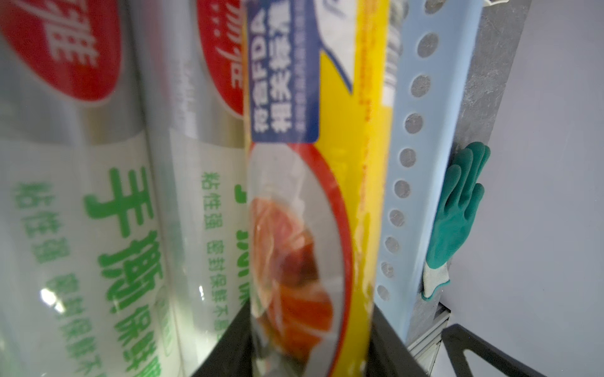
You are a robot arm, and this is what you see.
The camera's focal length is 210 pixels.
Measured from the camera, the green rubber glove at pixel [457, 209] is 28.1 centimetres away.
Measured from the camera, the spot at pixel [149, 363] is 8.3 centimetres away.
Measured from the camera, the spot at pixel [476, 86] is 27.3 centimetres away.
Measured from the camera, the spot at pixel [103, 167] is 6.1 centimetres away.
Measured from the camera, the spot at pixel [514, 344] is 40.0 centimetres away.
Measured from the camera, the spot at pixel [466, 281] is 44.6 centimetres away.
